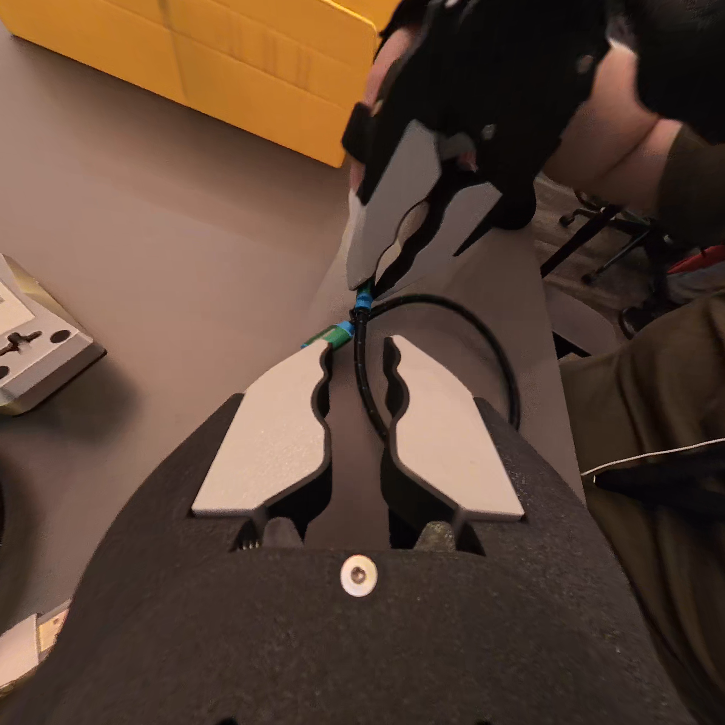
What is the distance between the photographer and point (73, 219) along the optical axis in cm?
19.0

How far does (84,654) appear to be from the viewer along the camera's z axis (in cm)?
4.4

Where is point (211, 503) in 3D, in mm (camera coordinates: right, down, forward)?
(-31, 29, 63)

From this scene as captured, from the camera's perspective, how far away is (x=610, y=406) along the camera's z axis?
27.9 cm

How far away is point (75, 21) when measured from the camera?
21.5cm

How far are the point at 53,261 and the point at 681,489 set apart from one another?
0.42m

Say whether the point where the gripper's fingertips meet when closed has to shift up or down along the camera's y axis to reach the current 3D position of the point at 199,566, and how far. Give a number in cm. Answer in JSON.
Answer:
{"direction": "down", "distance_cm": 4.5}

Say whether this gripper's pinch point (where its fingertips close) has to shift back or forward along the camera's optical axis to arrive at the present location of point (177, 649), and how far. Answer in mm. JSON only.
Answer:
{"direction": "back", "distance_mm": 102}

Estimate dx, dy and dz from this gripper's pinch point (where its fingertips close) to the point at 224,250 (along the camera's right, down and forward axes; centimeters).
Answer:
(-9.5, -7.0, 6.9)

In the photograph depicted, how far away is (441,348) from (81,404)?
0.22 meters

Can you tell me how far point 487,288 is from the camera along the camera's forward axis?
0.28 m

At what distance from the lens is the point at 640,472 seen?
22.6 cm

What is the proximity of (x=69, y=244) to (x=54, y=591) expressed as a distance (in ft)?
0.60

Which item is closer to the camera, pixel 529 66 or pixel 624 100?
pixel 529 66

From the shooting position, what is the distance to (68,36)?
225 mm

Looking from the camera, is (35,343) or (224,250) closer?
(35,343)

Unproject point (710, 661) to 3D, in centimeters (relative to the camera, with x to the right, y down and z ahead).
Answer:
(21.5, 18.5, 18.8)

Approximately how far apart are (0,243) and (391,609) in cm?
26.5

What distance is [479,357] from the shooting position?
24.1cm

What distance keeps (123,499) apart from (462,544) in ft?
0.52

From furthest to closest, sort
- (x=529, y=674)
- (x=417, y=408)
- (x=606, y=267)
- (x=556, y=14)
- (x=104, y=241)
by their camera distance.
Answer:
1. (x=606, y=267)
2. (x=104, y=241)
3. (x=556, y=14)
4. (x=417, y=408)
5. (x=529, y=674)

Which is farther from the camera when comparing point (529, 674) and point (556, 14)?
point (556, 14)

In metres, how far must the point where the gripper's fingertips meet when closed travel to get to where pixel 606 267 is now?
1.86

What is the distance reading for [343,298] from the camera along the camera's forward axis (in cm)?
22.6

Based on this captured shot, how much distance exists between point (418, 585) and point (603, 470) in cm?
28.5

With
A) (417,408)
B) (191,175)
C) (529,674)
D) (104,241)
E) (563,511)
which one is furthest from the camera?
(191,175)

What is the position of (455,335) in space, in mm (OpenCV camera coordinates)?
(74, -22, 243)
